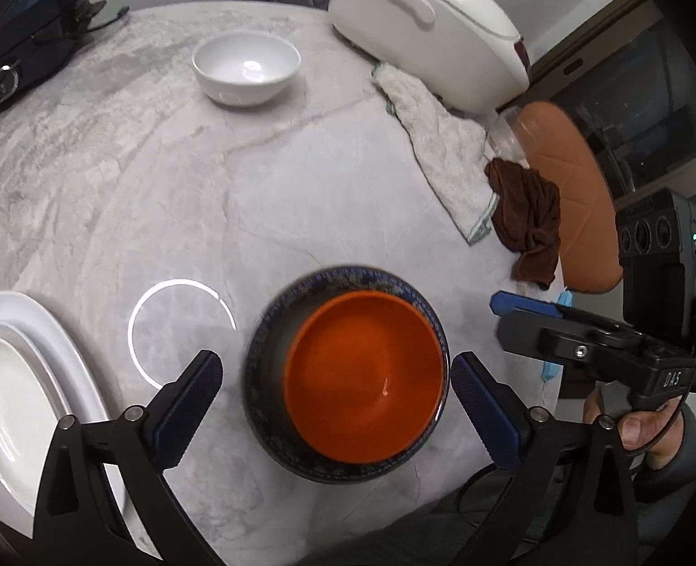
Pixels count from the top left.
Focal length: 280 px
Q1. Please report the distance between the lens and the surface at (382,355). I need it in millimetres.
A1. 192

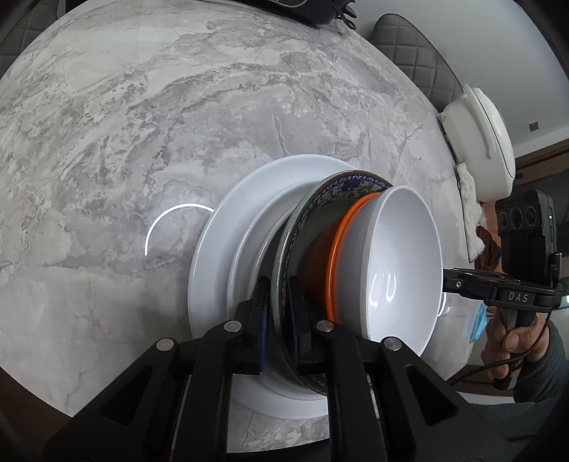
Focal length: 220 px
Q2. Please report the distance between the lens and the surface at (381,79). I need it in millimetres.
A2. 350

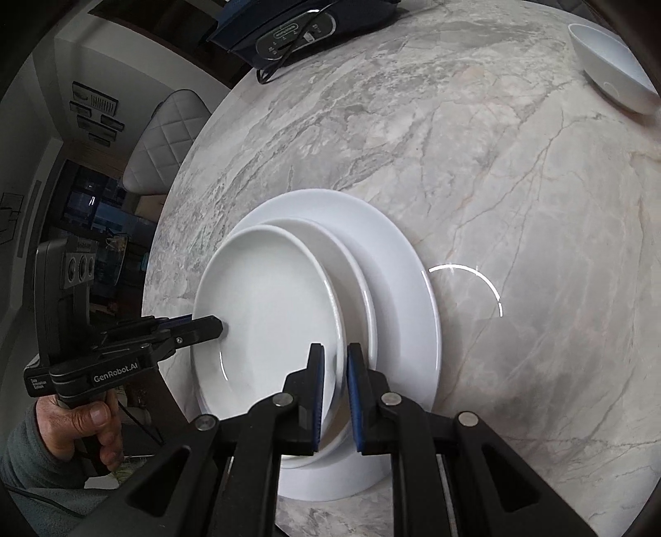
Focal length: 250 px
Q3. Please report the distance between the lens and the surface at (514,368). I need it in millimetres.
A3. 105

